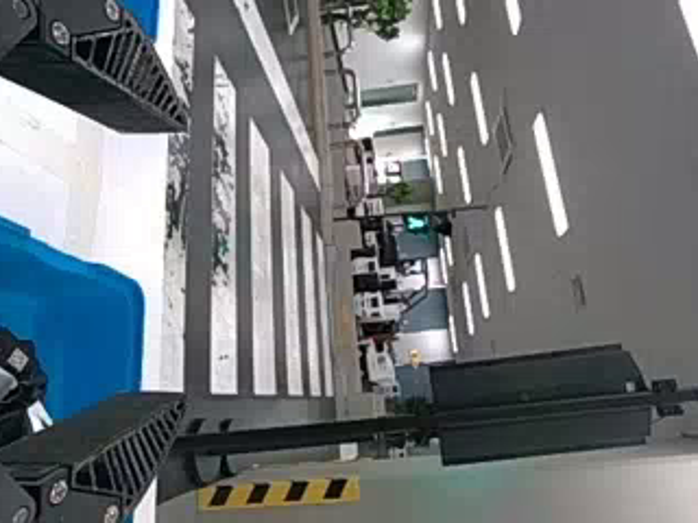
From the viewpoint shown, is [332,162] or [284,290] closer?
[284,290]

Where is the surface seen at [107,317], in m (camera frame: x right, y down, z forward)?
(-0.244, 0.056, 0.483)

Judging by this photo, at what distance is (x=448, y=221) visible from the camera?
7.370m

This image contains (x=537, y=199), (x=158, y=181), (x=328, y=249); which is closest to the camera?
(x=158, y=181)

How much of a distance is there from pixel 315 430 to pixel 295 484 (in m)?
0.826

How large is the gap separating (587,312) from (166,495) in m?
3.594

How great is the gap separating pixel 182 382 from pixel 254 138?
7.675 feet

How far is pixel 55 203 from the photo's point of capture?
0.499 metres

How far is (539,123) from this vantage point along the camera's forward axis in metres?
4.668

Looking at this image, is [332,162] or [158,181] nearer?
[158,181]

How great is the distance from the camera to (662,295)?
2917 millimetres

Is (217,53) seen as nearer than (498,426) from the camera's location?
No

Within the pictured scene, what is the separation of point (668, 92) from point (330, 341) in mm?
5075

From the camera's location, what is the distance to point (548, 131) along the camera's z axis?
15.032 feet

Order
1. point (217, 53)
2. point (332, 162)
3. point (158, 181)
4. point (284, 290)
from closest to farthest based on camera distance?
1. point (158, 181)
2. point (217, 53)
3. point (284, 290)
4. point (332, 162)

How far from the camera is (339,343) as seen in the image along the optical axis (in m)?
7.167

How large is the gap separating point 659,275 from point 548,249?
205.2cm

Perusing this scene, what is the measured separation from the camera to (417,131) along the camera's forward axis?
8.506m

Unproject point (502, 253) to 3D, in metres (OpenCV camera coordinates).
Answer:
(2.182, -0.108, 6.675)

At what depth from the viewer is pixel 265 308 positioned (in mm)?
3780

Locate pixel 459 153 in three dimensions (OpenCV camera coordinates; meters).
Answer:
(1.801, -1.766, 7.695)

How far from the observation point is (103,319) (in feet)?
1.578

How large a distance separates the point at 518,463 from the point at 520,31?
462.3 cm
